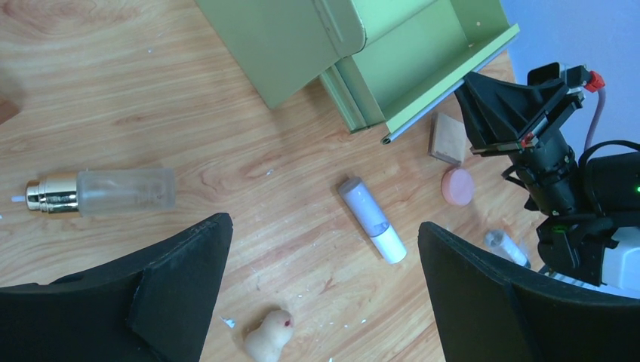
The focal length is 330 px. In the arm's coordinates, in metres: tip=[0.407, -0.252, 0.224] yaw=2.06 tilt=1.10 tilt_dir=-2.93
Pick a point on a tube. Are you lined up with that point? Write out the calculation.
Tube: pixel (354, 192)
Spot straight below the gripper: (227, 228)
Error right in the picture ≈ 0.135 m
Error up in the picture ≈ 0.045 m
Picture right, in the arm's axes = (cos(yaw), sin(yaw)) = (cos(2.06), sin(2.06)) = (-0.470, 0.883)
Picture up, in the arm's axes = (-sin(yaw), cos(yaw)) = (-0.883, -0.470)
Move = error right · picture right + error up · picture up = 0.135 · (-0.470, 0.883) + 0.045 · (-0.883, -0.470) = (-0.103, 0.098) m
New position = tip + move = (0.407, -0.252) + (-0.103, 0.098) = (0.304, -0.154) m
Length of the move = √((-0.103)² + 0.098²) = 0.142 m
Lined up (within 0.02 m)? 0.142 ≥ 0.02, so no
